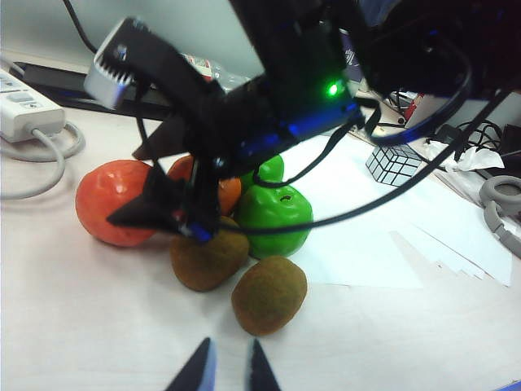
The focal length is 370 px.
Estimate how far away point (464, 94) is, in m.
0.204
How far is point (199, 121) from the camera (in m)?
0.247
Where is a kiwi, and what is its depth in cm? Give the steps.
Location: (269, 295)
Opposite edges: (240, 324), (297, 266)
Apparent size = sqrt((297 - 240)^2 + (324 - 266)^2) = 81 px
True size: about 6.6 cm
Depth = focal length * true size / apparent size = 370 * 6.6 / 81 = 30.1 cm
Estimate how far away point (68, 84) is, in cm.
50.2
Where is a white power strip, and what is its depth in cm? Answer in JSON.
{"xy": [26, 110], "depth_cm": 36.6}
